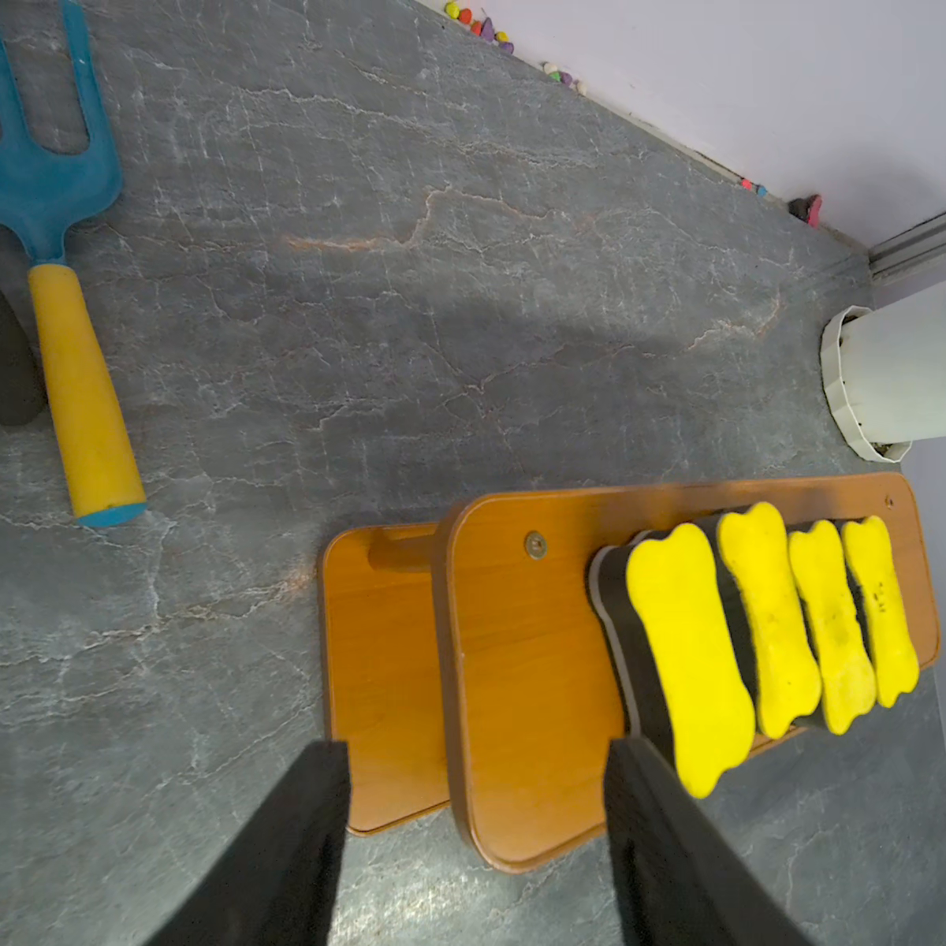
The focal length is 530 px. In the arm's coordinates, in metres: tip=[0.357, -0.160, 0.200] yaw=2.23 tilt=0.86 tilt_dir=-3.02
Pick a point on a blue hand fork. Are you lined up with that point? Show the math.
Blue hand fork: pixel (32, 204)
Spot straight below the gripper: (265, 670)
Gap right in the picture ~ -0.111 m
Gap up in the picture ~ 0.181 m
Picture right, in the arm's axes = (cos(yaw), sin(yaw)) = (cos(2.23), sin(2.23)) = (-0.612, 0.790)
Picture up, in the arm's axes = (-sin(yaw), cos(yaw)) = (-0.790, -0.612)
Move = gap right * picture right + gap up * picture up = -0.111 * (-0.612, 0.790) + 0.181 * (-0.790, -0.612) = (-0.075, -0.198) m
New position = tip + move = (0.357, -0.160) + (-0.075, -0.198) = (0.282, -0.358) m
Distance to move = sqrt((-0.075)**2 + (-0.198)**2) = 0.212 m
Lined up (within 0.02 m)? 0.212 >= 0.02, so no
